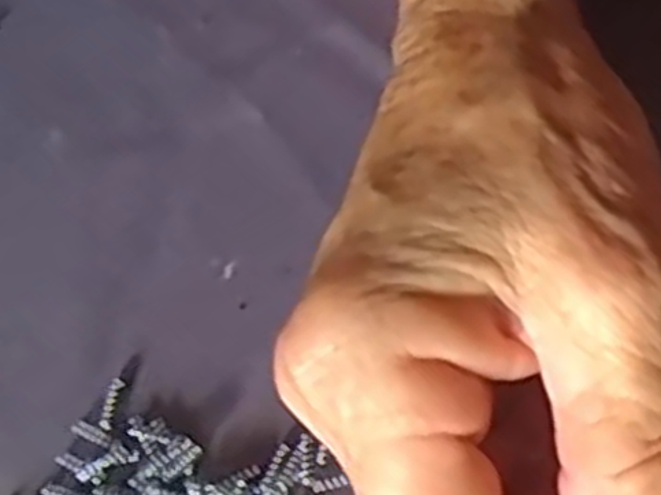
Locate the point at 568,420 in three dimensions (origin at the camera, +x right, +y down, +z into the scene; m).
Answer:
(0.038, 0.028, 0.160)

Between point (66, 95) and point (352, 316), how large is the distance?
0.148m

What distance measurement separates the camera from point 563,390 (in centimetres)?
16.0

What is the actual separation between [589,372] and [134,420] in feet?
0.390

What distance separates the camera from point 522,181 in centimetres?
16.0

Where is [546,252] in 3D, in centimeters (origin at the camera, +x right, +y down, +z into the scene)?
(3.3, 0.1, 15.6)

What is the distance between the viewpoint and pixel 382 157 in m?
0.172

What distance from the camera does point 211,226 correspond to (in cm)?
25.6

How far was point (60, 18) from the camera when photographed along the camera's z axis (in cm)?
28.6

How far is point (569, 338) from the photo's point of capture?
0.157m

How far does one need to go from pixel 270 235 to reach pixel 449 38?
3.48 inches

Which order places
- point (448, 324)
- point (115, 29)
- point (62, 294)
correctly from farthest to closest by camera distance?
point (115, 29) → point (62, 294) → point (448, 324)

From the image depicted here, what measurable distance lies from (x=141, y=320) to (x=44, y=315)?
0.076 feet

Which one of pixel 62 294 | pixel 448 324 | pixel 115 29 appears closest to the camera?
pixel 448 324

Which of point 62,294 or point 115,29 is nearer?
point 62,294

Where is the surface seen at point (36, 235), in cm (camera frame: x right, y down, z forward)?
(-7.1, -0.3, 26.0)

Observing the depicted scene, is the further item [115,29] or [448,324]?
[115,29]

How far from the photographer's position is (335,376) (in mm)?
156

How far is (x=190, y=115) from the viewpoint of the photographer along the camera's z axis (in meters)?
0.271

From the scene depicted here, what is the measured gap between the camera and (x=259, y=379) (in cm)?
24.0

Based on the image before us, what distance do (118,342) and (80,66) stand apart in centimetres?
7.8

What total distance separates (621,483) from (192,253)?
5.19 inches
